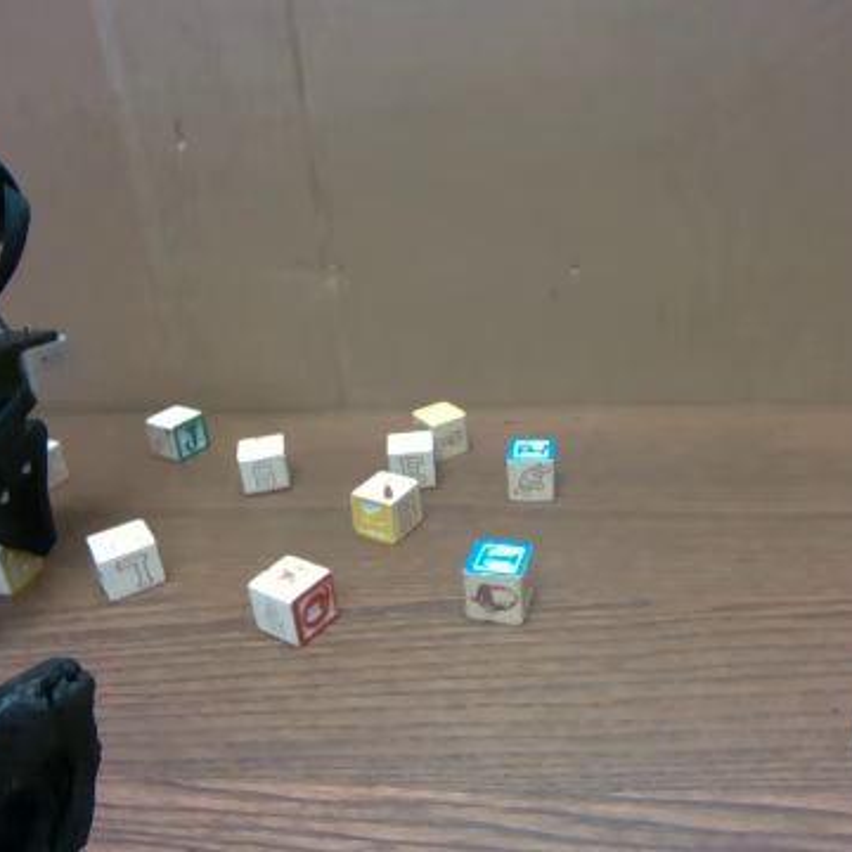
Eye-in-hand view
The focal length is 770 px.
**Question:** If you counted objects on each side of the photo's vertical midline, which side's count, right or left, would include the wooden cube seen at (292, 590)?
**Answer:** left

**Question:** In a horizontally flipped print of this photo, which half, left or right, should you tell a friend to check for the wooden cube seen at (292, 590)?
**Answer:** right

